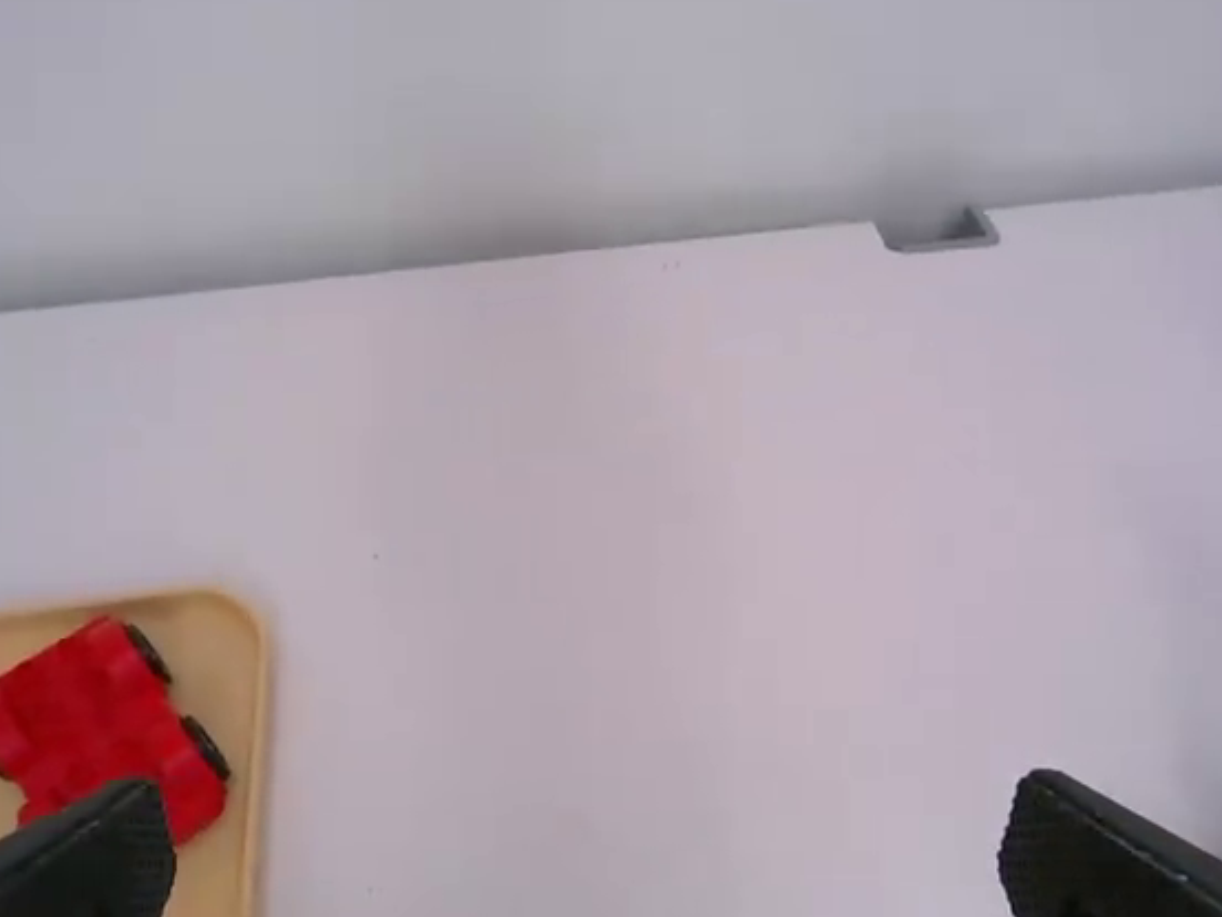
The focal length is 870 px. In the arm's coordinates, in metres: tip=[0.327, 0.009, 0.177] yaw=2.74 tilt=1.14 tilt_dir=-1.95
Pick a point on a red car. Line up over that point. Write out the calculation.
Red car: at (89, 719)
Spot straight below the gripper: below the image
Gap right in the image ≈ -0.179 m
Gap up in the image ≈ 0.098 m
Image right, in the arm's axes = (cos(yaw), sin(yaw)) = (cos(2.74), sin(2.74)) = (-0.920, 0.391)
Image up, in the arm's axes = (-sin(yaw), cos(yaw)) = (-0.391, -0.920)
Move = gap right * image right + gap up * image up = -0.179 * (-0.920, 0.391) + 0.098 * (-0.391, -0.920) = (0.126, -0.160) m
Target = tip + move = (0.327, 0.009) + (0.126, -0.160) = (0.453, -0.151) m
Length of the move = sqrt(0.126^2 + (-0.160)^2) = 0.204 m
Lined up before the move (within 0.02 m)? 0.204 >= 0.02, so no
